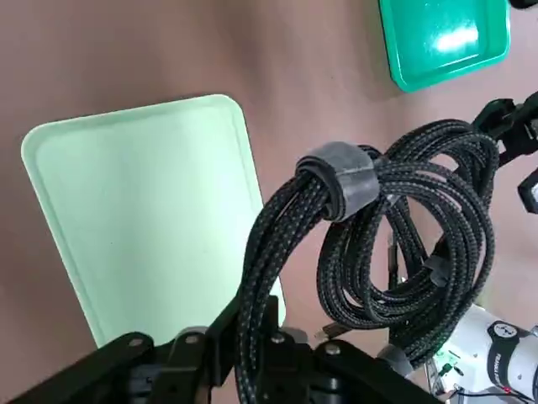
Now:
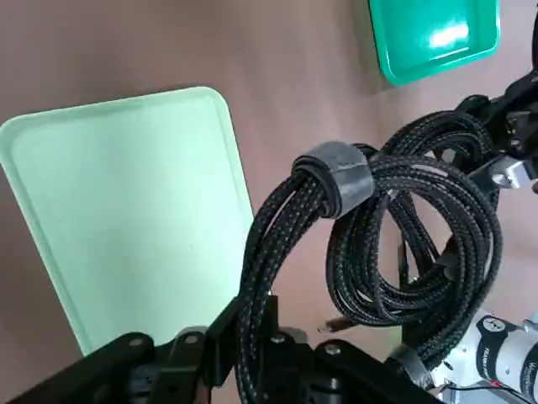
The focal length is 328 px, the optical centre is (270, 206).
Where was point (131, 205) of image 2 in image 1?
[149, 210]
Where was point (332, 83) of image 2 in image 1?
[344, 90]
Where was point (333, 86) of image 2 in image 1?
[345, 93]
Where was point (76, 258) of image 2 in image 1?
[96, 262]
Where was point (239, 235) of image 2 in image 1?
hidden
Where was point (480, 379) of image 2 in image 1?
[491, 385]
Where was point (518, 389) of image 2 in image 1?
[530, 395]
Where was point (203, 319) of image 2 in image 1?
hidden
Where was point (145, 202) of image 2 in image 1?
[162, 207]
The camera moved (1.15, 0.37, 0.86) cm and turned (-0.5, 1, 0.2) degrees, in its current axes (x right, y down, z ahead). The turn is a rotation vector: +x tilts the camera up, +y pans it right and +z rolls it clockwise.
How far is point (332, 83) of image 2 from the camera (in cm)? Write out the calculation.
In image 1: (344, 90)
Lens distortion: small
Corrected for the turn = (344, 90) rotated by (0.5, -1, -0.2) degrees = (338, 87)
Shift in x = 338 − 332 = 6 px, too small to triangulate
Depth by eye ≈ 53.2 cm
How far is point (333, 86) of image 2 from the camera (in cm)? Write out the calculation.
In image 1: (345, 93)
Lens distortion: small
Corrected for the turn = (345, 93) rotated by (0.5, -1, -0.2) degrees = (339, 90)
Shift in x = 339 − 333 = 6 px, too small to triangulate
Depth by eye ≈ 53.3 cm
